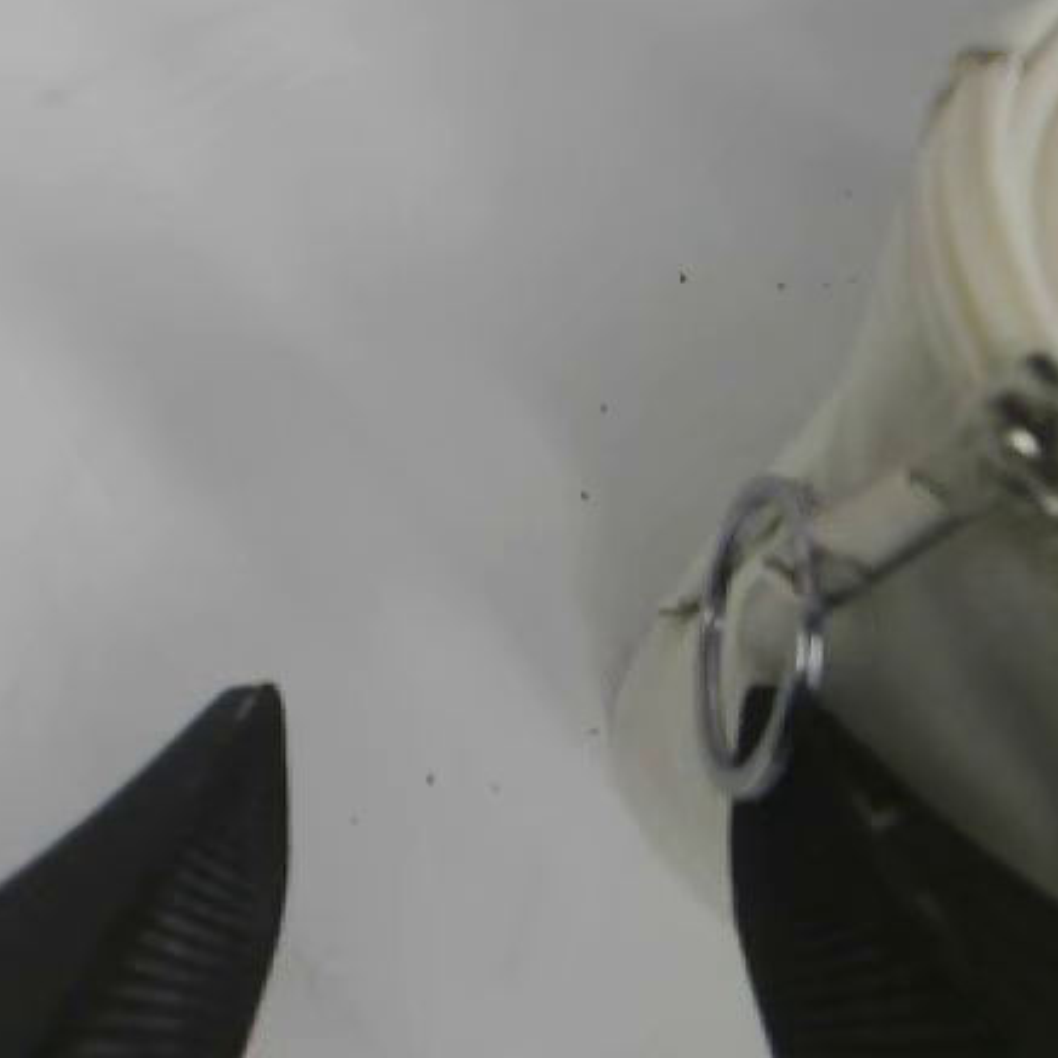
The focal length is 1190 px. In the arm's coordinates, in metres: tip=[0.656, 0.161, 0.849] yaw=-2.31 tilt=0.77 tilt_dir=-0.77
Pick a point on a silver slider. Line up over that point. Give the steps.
Silver slider: at (1039, 441)
Going straight down, the gripper lands at: (484, 834)
Error right in the picture ≈ 0.035 m
Error up in the picture ≈ 0.014 m
Picture right, in the arm's axes = (cos(yaw), sin(yaw)) = (cos(-2.31), sin(-2.31)) = (-0.674, -0.739)
Picture up, in the arm's axes = (-sin(yaw), cos(yaw)) = (0.739, -0.674)
Move = error right × picture right + error up × picture up = 0.035 × (-0.674, -0.739) + 0.014 × (0.739, -0.674) = (-0.013, -0.035) m
Target = tip + move = (0.656, 0.161) + (-0.013, -0.035) = (0.643, 0.126) m
Length of the move = √((-0.013)² + (-0.035)²) = 0.037 m
Lined up before the move (within 0.02 m)? 0.037 ≥ 0.02, so no
